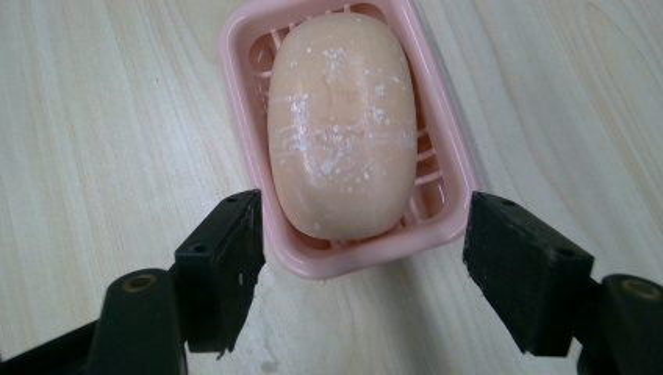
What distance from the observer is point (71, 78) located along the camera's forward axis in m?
0.185

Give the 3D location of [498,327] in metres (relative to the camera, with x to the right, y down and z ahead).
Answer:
(0.076, 0.064, 0.153)

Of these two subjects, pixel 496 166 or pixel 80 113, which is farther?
pixel 80 113

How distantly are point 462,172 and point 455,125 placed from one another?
0.76 inches

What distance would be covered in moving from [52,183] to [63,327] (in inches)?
2.93

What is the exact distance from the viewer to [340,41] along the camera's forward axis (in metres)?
0.127

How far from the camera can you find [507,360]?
0.151m

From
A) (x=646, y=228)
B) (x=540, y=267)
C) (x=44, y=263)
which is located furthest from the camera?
(x=44, y=263)

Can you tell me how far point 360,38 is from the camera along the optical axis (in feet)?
0.417

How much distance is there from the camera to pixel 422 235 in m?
0.128

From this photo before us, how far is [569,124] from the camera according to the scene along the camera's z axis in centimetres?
16.0

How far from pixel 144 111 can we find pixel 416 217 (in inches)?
5.86

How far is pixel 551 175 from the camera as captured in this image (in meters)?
0.159

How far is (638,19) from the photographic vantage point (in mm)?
164

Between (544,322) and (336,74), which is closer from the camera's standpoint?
(544,322)

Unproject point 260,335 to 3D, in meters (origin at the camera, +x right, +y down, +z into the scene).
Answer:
(-0.034, 0.070, 0.161)

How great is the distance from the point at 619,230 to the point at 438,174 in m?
0.093

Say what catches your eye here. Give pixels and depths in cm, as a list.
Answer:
- pink soap dish (252, 102): 14.3 cm
- peach soap bar (341, 127): 12.2 cm
